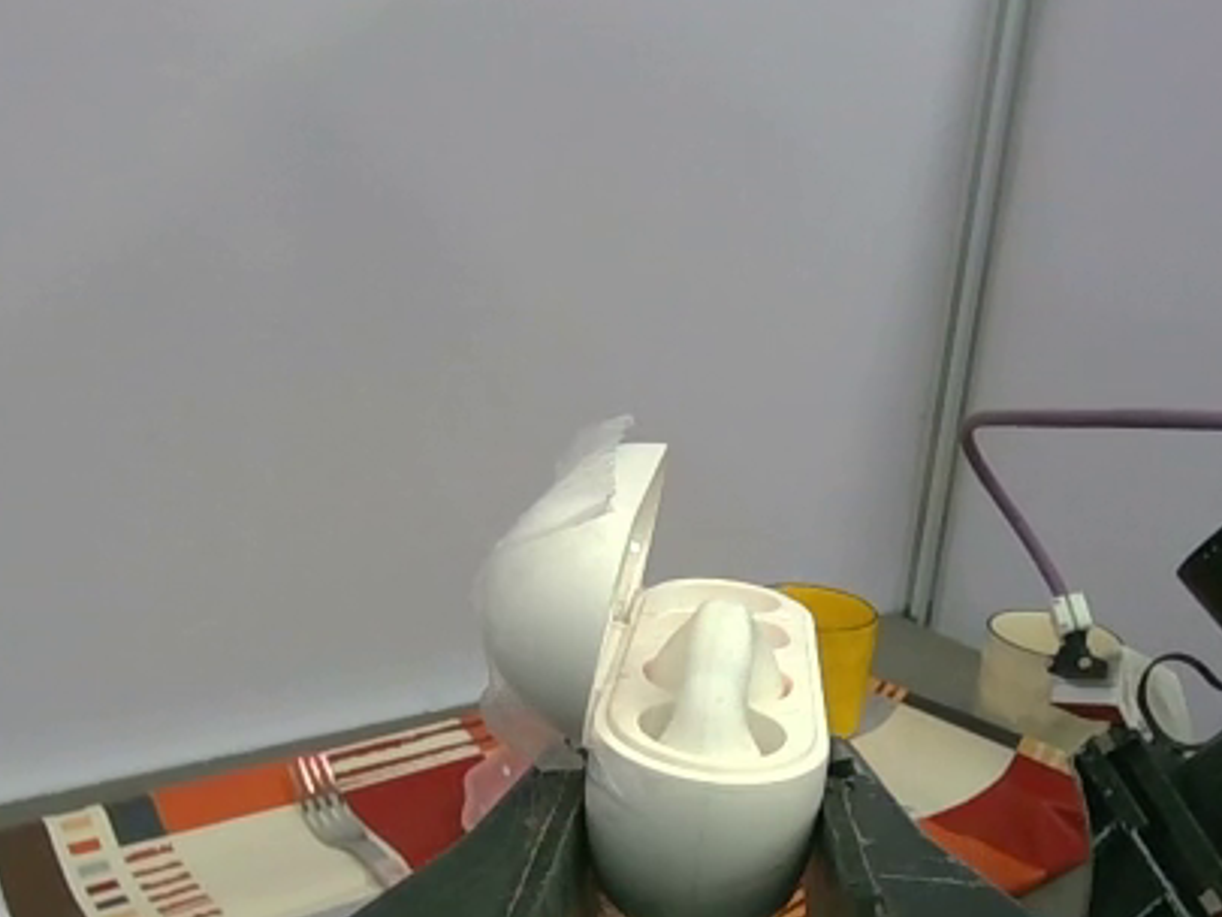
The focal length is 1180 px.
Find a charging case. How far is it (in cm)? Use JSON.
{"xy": [683, 686], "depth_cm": 11.9}
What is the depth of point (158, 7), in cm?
58.6
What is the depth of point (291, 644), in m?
0.737
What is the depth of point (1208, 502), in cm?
86.9
